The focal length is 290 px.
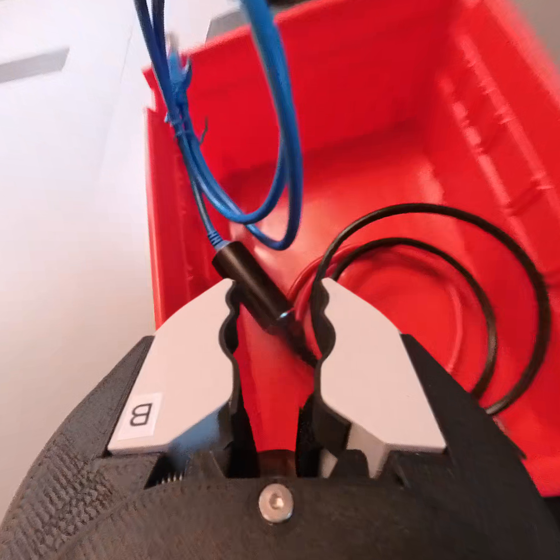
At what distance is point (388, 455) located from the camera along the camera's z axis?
0.059m

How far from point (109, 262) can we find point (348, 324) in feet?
0.904

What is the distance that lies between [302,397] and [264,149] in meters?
0.217

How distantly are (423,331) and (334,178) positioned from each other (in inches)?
5.96

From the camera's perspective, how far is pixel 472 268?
21.8cm

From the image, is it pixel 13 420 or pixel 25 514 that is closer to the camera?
pixel 25 514

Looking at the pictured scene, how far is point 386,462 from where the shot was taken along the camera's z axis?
2.32 inches

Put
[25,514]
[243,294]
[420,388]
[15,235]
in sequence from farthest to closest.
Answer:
[15,235], [243,294], [420,388], [25,514]

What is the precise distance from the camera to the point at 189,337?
0.090 meters

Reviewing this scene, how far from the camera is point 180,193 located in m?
0.203

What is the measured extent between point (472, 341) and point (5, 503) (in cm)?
39.6

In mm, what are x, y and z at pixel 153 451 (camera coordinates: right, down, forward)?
(-27, 37, 58)

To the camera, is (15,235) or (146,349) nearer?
(146,349)

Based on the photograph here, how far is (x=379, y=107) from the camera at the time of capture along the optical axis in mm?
256

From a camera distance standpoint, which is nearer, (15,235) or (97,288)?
(97,288)

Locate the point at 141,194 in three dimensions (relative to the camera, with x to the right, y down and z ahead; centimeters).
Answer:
(-14.4, -8.8, 31.2)

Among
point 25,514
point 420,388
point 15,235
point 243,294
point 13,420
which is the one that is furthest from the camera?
point 15,235

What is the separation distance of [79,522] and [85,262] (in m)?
0.303

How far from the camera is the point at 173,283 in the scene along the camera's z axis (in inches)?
6.28

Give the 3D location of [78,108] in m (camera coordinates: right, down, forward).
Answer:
(-0.247, -0.209, 0.376)

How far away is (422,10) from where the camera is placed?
0.200 meters

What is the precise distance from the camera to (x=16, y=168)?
1.186 ft

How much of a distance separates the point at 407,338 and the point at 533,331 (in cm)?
13.6
